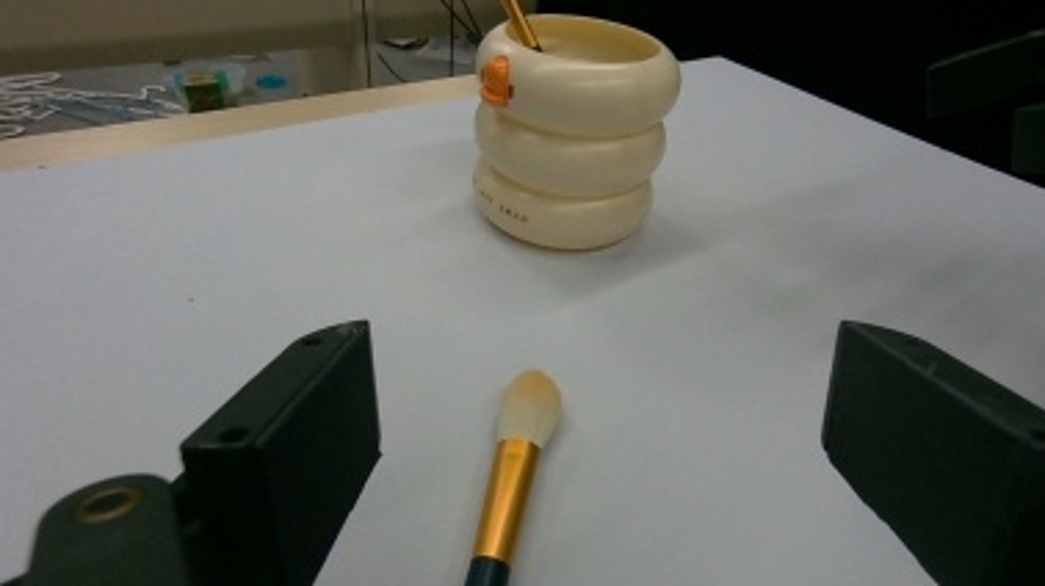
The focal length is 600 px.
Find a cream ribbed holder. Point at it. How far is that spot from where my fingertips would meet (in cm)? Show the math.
Where the fingertips would meet: pixel (604, 352), depth ≈ 11.4 cm
Cream ribbed holder: pixel (579, 98), depth ≈ 26.8 cm
Forward = object depth - fingertip depth = 26.8 - 11.4 = 15.4 cm
Right of the fingertips ≈ 0.2 cm
Down from the fingertips ≈ -10.4 cm
Total distance = sqrt(forward^2 + right^2 + down^2) = sqrt(15.4^2 + 0.2^2 + (-10.4)^2) = 18.6 cm
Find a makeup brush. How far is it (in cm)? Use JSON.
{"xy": [529, 407], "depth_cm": 22.6}
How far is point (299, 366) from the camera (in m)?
0.082
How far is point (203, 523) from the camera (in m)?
0.066
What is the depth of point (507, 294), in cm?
29.8
